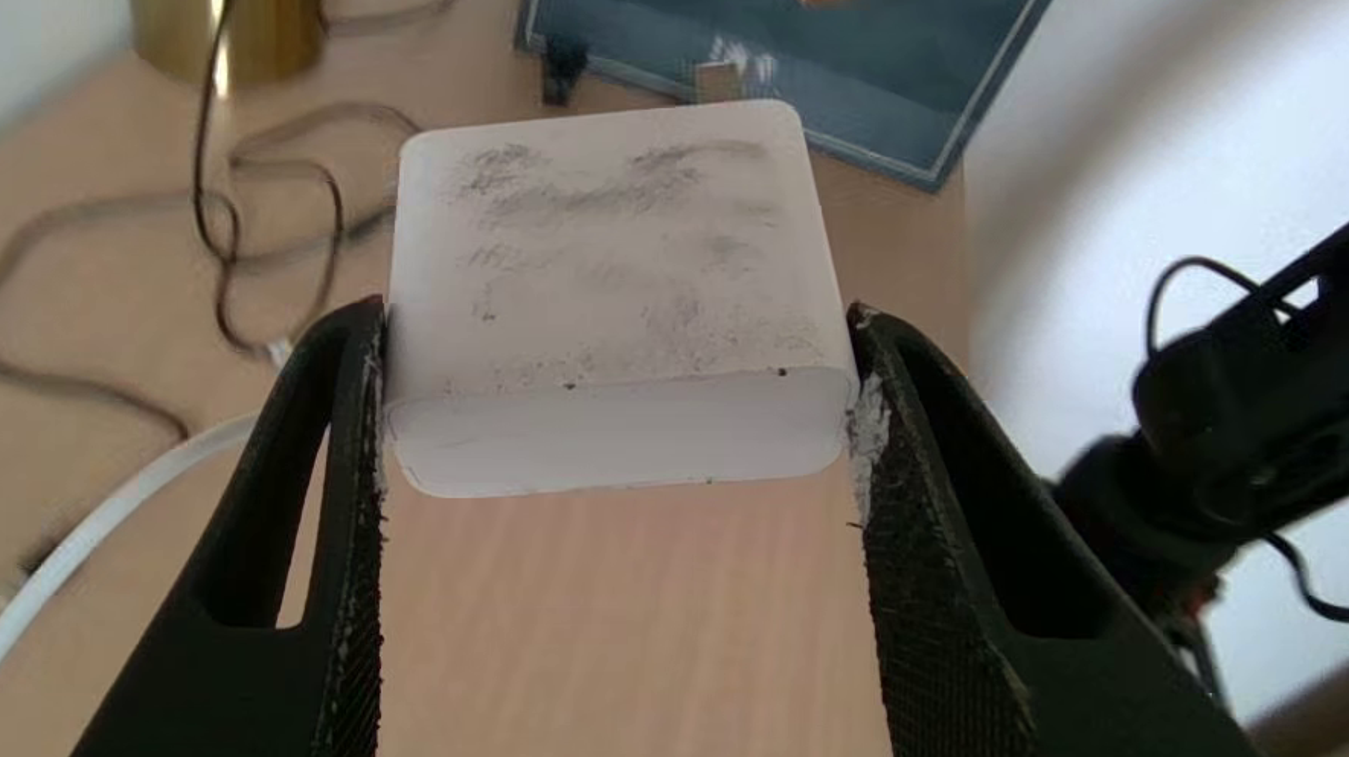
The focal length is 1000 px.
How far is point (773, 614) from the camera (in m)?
0.429
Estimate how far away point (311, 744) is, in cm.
7.7
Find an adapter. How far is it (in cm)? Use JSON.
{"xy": [612, 302], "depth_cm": 12.5}
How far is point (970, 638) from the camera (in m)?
0.088
